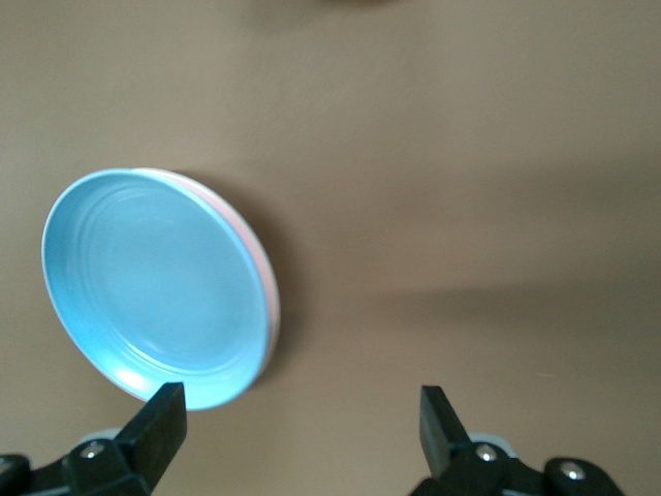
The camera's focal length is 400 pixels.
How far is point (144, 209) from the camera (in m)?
0.301
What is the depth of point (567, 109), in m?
0.229
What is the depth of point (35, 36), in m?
0.309
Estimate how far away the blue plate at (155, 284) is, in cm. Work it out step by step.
Real size ≈ 19.6 cm
Edges: (73, 184), (239, 393)
Size in pixels = √((239 - 73)² + (393 - 184)²) = 267 px
Depth = focal length · real size / size in pixels = 400 · 19.6 / 267 = 29.4 cm
